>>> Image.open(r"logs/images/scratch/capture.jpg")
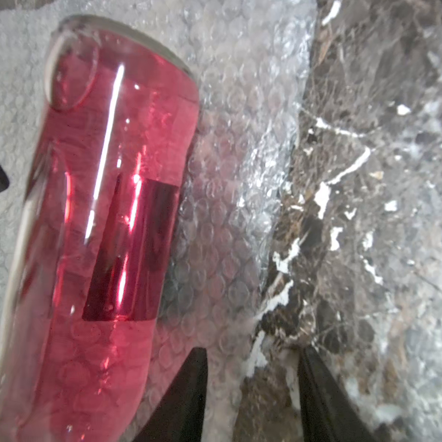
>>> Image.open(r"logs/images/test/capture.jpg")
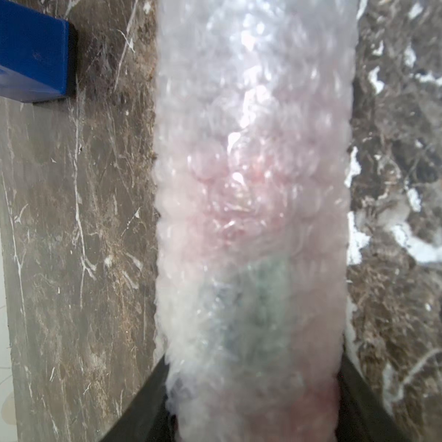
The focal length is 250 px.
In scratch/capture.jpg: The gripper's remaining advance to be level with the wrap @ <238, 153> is 2 inches.
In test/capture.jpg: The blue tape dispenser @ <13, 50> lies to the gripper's left.
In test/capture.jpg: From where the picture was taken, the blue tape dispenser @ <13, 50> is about 8 inches away.
